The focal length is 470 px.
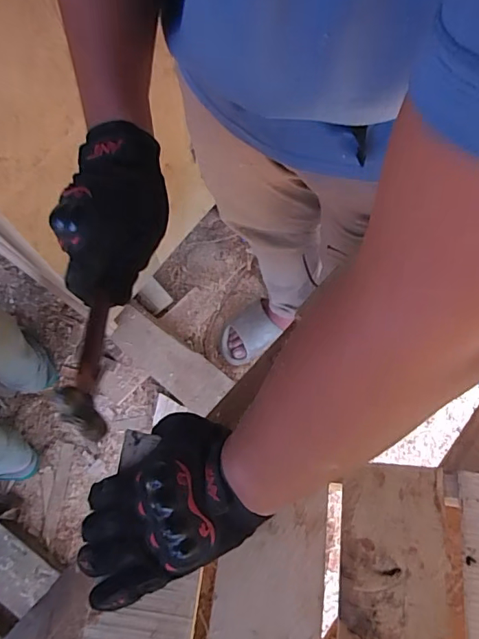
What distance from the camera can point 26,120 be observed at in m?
0.608

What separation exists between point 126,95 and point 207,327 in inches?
35.63

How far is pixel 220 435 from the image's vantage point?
0.396 m

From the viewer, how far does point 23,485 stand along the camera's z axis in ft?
3.900

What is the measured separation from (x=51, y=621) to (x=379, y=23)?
594 mm

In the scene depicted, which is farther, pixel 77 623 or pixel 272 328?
pixel 272 328

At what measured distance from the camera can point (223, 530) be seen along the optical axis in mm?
375

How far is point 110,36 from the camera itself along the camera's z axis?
0.398 metres

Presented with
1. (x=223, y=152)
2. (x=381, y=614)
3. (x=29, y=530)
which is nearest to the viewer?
(x=381, y=614)

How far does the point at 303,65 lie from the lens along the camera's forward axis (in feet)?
0.960

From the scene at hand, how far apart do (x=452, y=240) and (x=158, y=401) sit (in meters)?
1.091

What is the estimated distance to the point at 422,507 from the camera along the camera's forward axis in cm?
41.4

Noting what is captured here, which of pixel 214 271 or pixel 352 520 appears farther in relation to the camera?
pixel 214 271

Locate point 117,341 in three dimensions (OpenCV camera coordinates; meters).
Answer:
(-0.312, 0.057, 1.211)

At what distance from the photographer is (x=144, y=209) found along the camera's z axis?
403mm

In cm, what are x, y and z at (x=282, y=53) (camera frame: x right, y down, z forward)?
(2.6, -16.0, 28.4)

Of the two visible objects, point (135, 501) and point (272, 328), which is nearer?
point (135, 501)

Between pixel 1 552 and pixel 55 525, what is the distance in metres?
0.125

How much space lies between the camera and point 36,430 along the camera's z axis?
123.7 cm

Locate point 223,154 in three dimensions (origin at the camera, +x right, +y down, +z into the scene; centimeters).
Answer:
(-2.1, -22.3, 63.9)

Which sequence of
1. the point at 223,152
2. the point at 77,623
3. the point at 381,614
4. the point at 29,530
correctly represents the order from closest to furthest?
the point at 381,614, the point at 77,623, the point at 223,152, the point at 29,530

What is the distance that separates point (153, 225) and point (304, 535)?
0.298 meters

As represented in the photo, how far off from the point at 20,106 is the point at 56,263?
0.961ft
